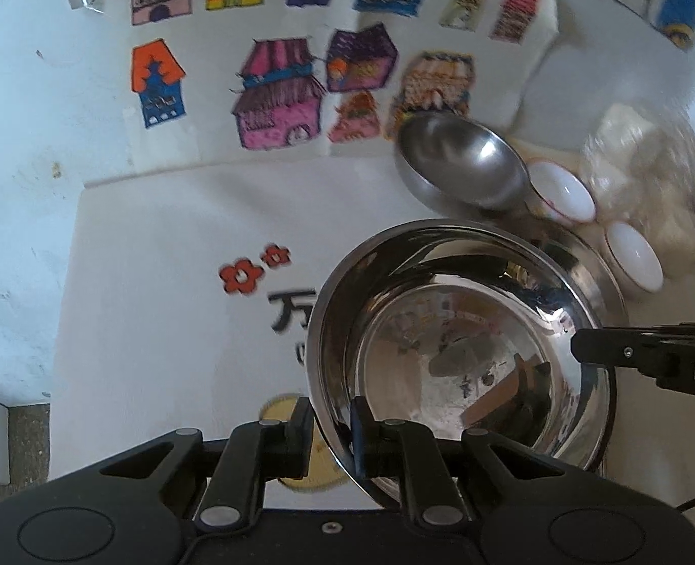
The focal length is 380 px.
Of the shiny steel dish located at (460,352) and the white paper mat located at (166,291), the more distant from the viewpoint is the white paper mat.
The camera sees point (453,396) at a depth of 0.179 m.
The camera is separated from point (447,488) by 0.064 m.
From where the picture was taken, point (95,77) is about 0.221 m away.
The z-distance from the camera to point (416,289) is 0.194 m.
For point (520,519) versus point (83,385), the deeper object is point (83,385).
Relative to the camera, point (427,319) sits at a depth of 0.191 m.
